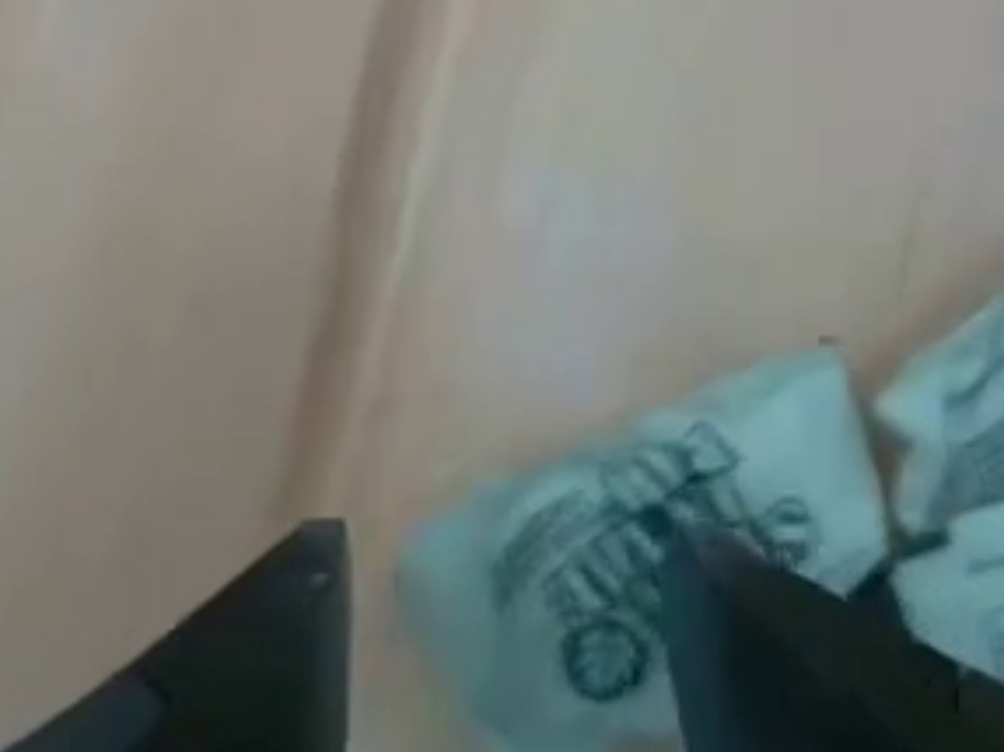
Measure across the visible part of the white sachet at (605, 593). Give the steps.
True size ≈ 5.0 cm
Opposite edges: (449, 684), (864, 445)
Size in pixels = √((864 − 449)² + (684 − 445)²) = 479 px
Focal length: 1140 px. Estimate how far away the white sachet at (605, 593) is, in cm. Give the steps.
Distance from the camera = focal length × true size / size in pixels = 1140 × 5.0 / 479 = 11.9 cm
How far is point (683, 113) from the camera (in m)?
0.12
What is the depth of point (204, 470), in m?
0.12
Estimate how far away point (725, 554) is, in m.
0.10
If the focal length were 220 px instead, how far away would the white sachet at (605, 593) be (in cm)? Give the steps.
Distance from the camera = focal length × true size / size in pixels = 220 × 5.0 / 479 = 2.3 cm
